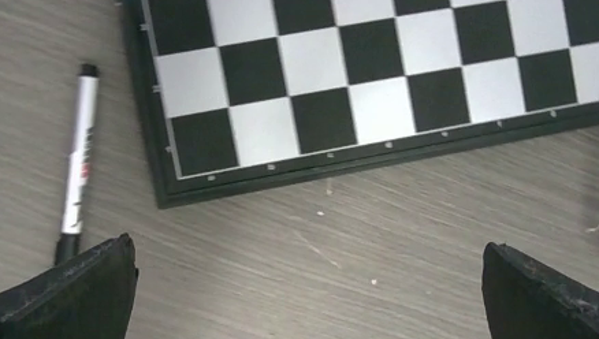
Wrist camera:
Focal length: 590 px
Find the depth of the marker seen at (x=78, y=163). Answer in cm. 35.0 cm
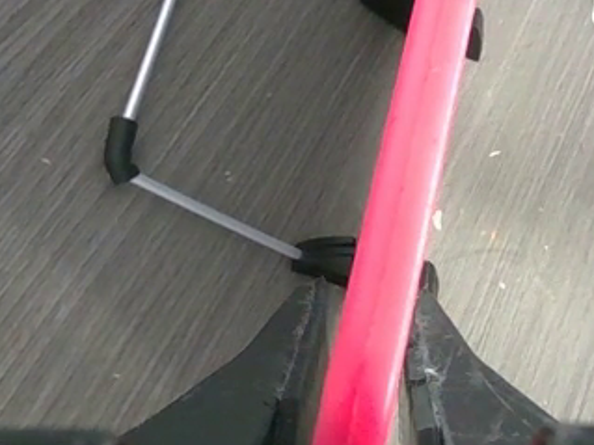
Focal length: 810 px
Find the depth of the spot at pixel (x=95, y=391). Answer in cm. 31.2 cm
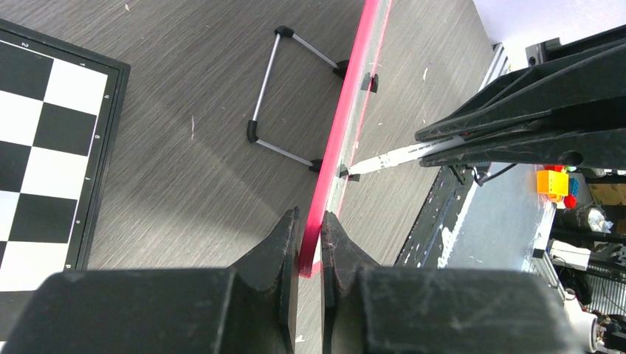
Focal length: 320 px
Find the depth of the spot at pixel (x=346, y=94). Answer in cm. 13.6 cm
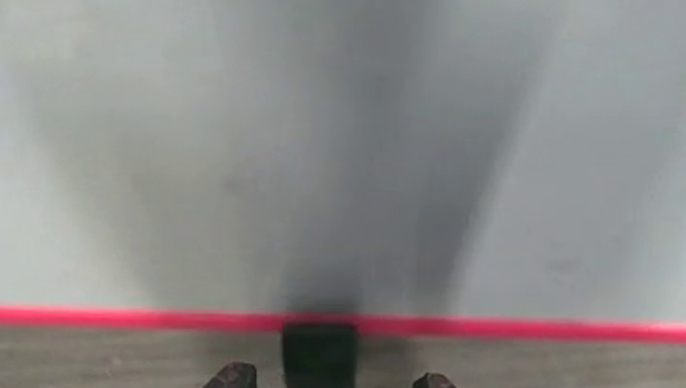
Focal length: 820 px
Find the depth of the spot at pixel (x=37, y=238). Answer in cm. 16.3 cm
